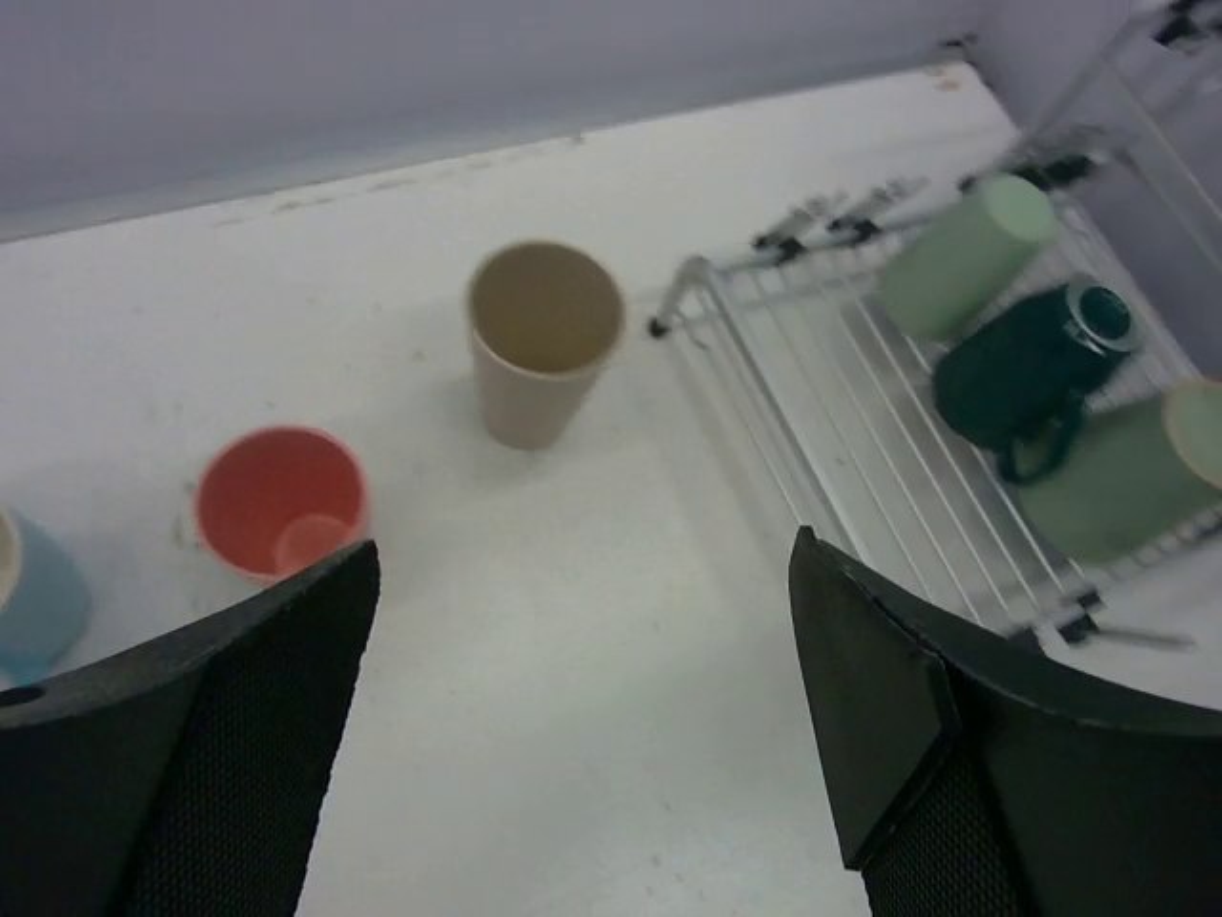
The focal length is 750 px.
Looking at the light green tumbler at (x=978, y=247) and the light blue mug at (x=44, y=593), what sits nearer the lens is the light blue mug.
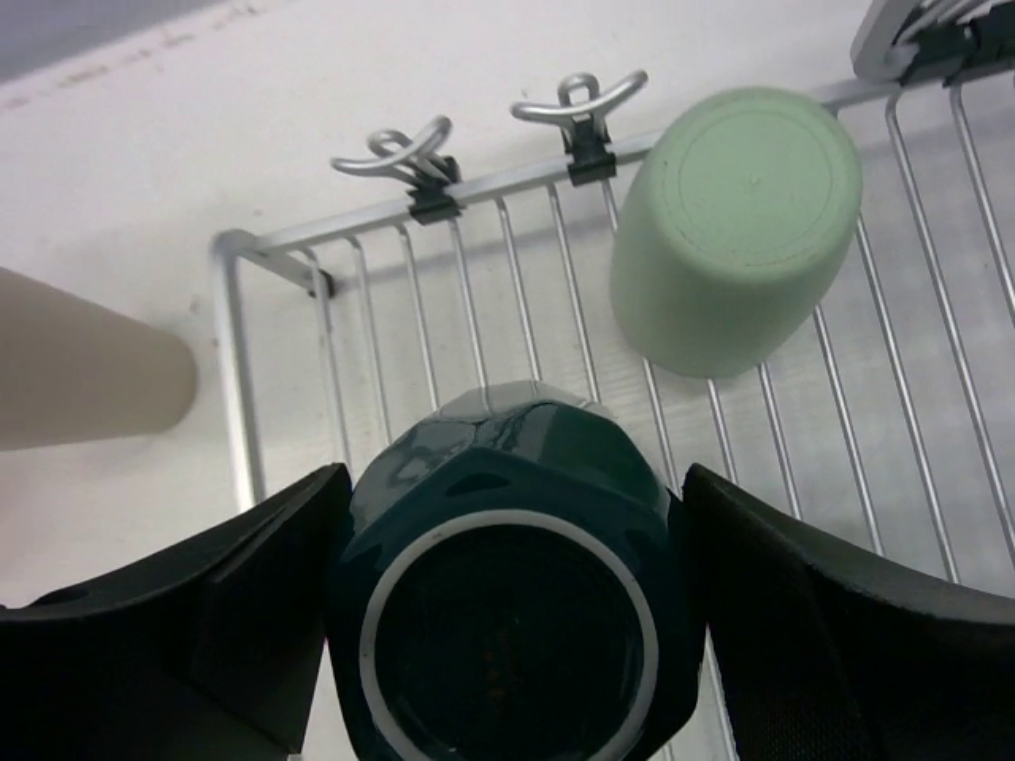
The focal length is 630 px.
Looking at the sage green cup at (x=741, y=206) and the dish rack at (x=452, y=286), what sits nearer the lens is the sage green cup.
